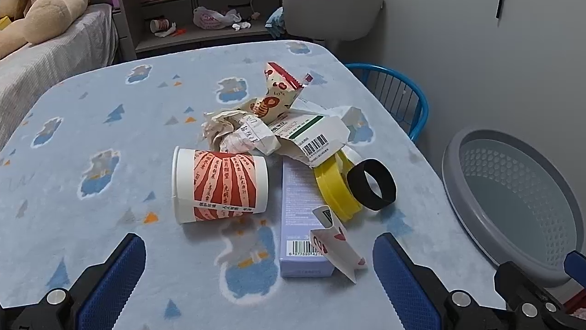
**Along the image's horizontal, which way should someone push the yellow tape roll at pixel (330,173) to move it toward the paper cup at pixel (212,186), right or left?
[A] left [B] right**
[A] left

**If you nudge a selection box from the yellow tape roll to the paper cup on this image using arrow keys, do you press right or left?
[A] right [B] left**
[B] left

